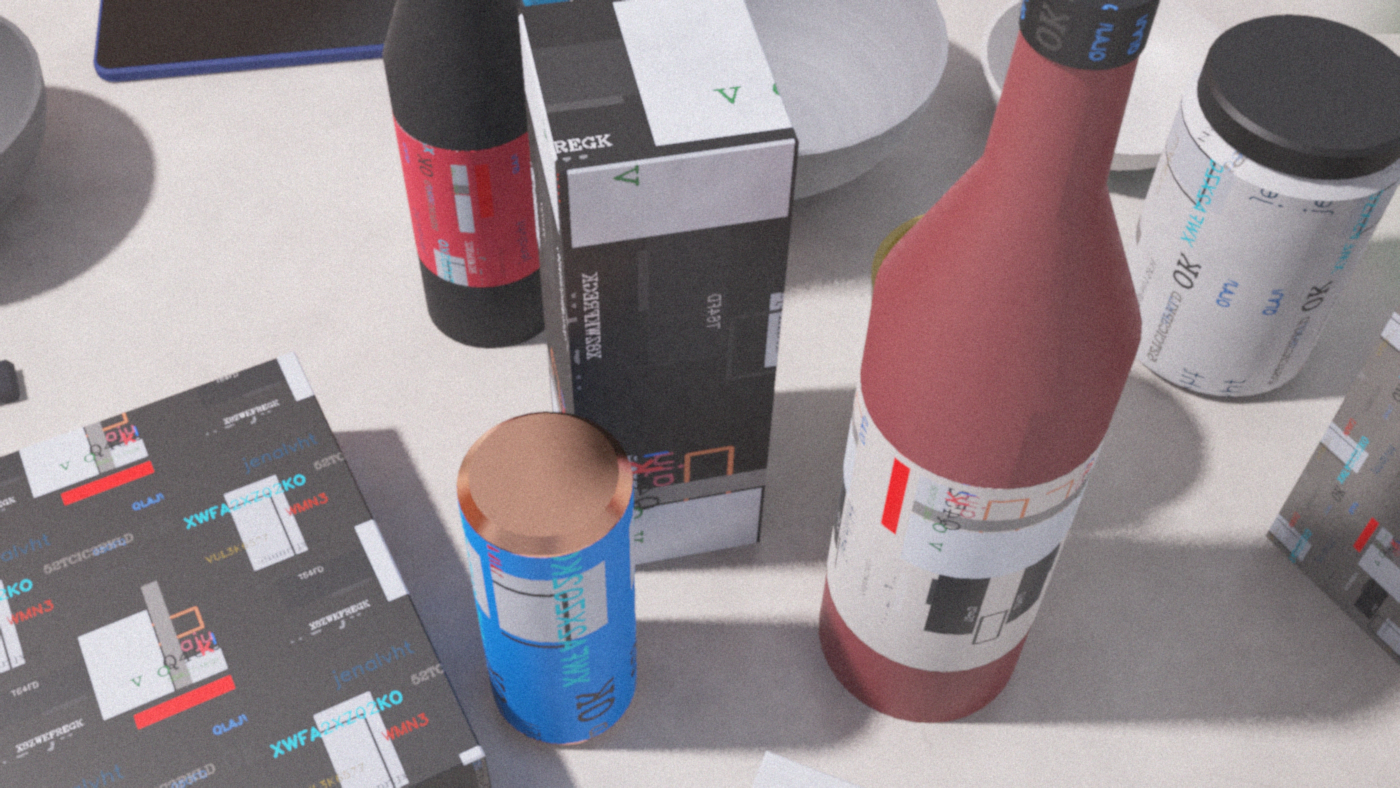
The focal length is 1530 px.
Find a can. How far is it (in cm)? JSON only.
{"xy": [553, 572], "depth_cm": 45.2}
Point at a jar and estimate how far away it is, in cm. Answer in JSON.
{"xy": [1264, 201], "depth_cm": 56.2}
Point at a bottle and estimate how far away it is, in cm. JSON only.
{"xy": [988, 382], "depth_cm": 40.7}
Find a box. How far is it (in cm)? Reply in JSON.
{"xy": [663, 248], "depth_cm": 45.8}
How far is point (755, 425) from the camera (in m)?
0.54
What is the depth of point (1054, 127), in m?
0.36
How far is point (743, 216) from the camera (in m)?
0.46
